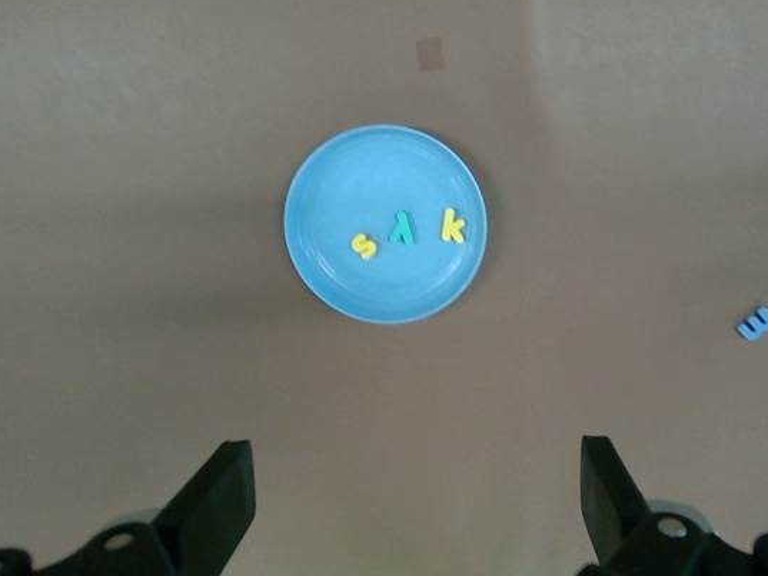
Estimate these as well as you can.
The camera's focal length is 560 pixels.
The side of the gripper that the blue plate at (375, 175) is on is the left.
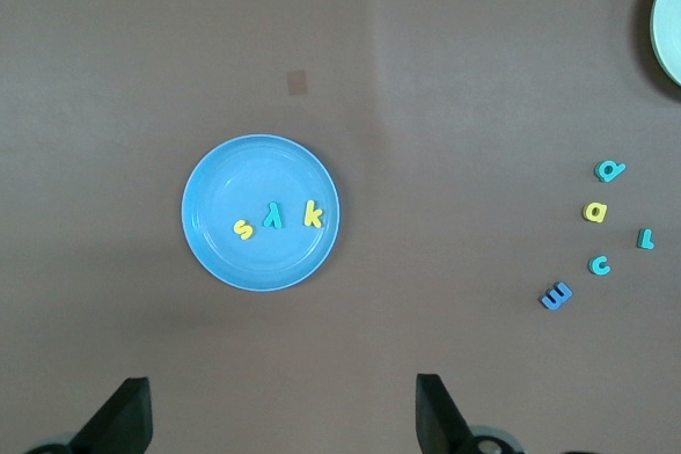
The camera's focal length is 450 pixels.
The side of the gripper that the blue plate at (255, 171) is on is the left.
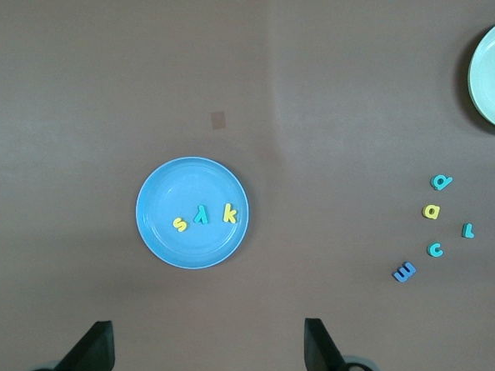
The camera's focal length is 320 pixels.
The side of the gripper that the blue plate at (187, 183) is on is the left.
